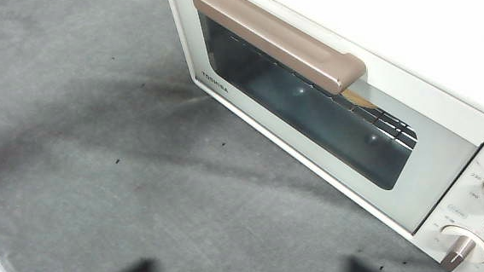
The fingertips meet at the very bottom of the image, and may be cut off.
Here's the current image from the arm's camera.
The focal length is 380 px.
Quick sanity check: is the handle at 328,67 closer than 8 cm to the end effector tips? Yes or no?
no
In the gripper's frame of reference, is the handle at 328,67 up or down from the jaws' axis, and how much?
up: 4.9 cm
